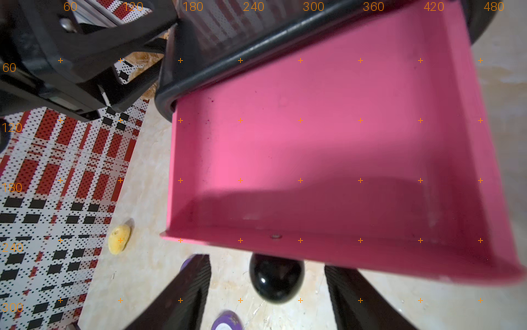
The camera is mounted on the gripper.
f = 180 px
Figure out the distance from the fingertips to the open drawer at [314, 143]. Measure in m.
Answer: ~0.07 m
